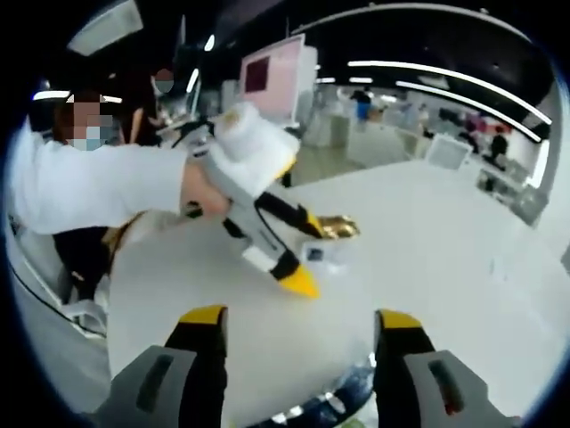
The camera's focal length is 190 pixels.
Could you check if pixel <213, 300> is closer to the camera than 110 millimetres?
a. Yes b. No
b.
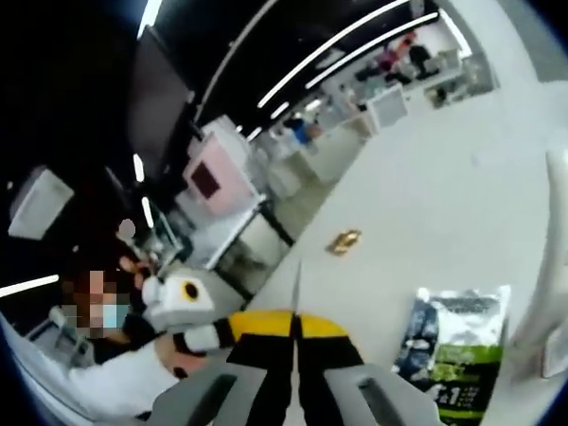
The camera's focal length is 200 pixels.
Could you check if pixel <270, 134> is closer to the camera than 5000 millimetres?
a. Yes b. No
a.
